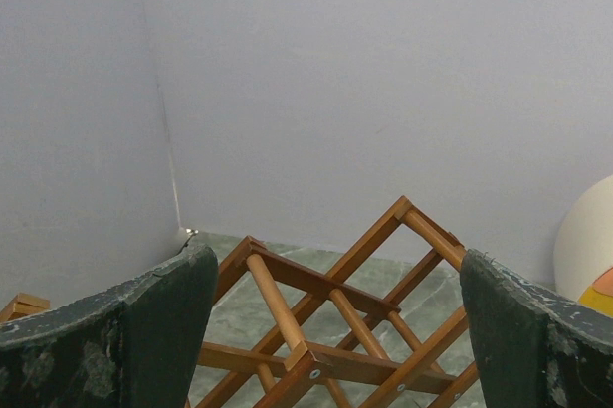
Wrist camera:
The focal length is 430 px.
- the reddish-brown wooden lattice wine rack at x=298, y=356 depth (from camera): 26.8 centimetres
- left or right the reddish-brown wooden lattice wine rack at x=298, y=356: left
